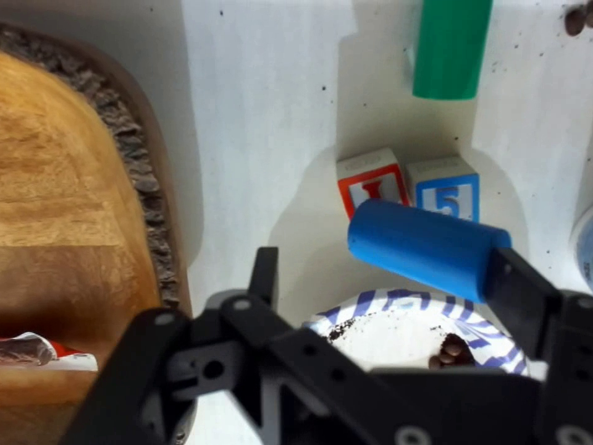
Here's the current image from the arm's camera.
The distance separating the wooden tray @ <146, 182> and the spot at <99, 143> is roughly 4.4 cm.
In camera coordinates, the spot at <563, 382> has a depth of 8.4 cm.
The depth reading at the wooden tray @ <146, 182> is 18.9 cm.
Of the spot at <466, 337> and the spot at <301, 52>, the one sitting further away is the spot at <466, 337>.
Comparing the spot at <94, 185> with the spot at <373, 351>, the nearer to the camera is the spot at <94, 185>.
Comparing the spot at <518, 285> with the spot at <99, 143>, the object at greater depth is the spot at <99, 143>.
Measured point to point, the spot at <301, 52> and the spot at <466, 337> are 18.3 cm apart.
